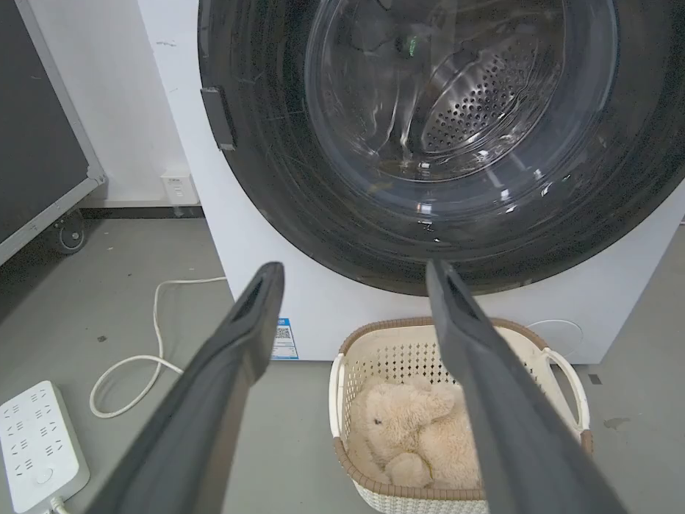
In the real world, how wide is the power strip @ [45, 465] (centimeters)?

around 11.1 centimeters

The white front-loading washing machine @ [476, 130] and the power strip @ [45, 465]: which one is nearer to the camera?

the white front-loading washing machine

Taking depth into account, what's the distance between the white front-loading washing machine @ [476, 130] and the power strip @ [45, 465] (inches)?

around 30.8 inches

